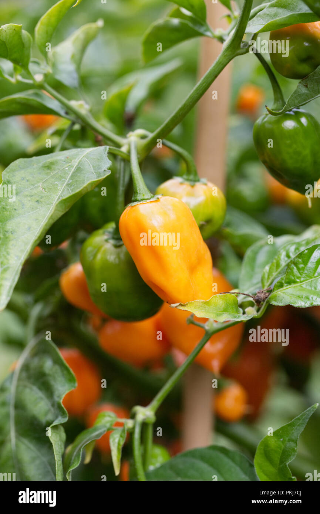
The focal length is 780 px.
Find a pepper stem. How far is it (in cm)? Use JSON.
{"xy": [120, 193], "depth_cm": 32.1}
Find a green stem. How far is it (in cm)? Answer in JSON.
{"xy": [186, 365], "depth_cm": 32.3}
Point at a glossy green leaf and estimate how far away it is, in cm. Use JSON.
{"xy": [205, 466], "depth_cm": 33.2}
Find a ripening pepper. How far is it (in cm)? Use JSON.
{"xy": [168, 249], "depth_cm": 29.3}
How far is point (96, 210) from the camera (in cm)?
35.0
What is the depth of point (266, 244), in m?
0.37
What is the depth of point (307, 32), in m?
0.30
